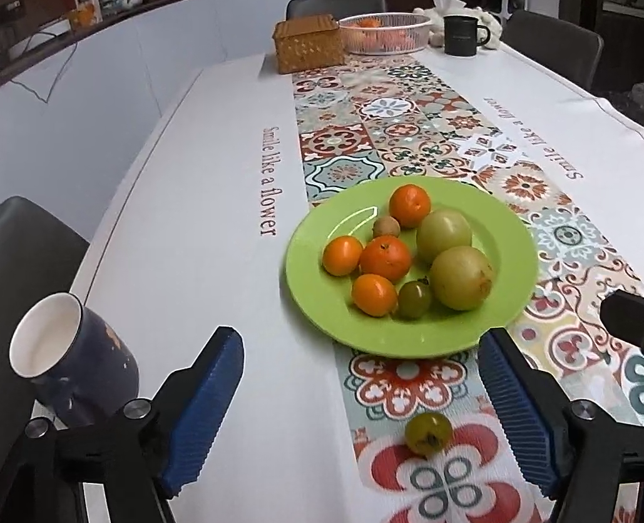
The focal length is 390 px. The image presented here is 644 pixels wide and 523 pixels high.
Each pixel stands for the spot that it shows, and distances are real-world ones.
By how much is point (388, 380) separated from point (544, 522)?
0.149 m

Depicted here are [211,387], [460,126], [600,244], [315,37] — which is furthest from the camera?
[315,37]

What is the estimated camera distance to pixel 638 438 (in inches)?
2.25

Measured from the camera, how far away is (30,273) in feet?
1.233

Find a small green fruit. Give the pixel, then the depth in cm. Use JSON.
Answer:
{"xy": [427, 433], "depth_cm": 20.5}

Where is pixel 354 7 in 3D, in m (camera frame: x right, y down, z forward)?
(0.095, -0.882, 1.126)

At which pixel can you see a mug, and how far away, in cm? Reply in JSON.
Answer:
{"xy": [71, 363], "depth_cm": 21.2}

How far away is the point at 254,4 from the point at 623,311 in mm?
1935

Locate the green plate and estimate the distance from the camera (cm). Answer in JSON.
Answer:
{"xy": [515, 258], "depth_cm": 29.7}

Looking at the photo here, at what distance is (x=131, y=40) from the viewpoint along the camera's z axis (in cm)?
143.6

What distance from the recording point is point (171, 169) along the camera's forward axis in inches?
21.59

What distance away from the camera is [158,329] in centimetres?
32.6

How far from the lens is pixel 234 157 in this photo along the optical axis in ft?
1.757

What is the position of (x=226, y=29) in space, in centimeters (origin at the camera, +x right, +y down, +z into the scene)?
(-49.5, -111.3, 158.8)

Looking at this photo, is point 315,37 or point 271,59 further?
point 271,59

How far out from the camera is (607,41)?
54.32 inches

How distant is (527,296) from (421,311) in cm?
8.4

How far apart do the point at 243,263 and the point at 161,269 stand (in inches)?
3.73

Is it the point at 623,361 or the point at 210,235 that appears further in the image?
the point at 210,235

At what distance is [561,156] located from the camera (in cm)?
42.8
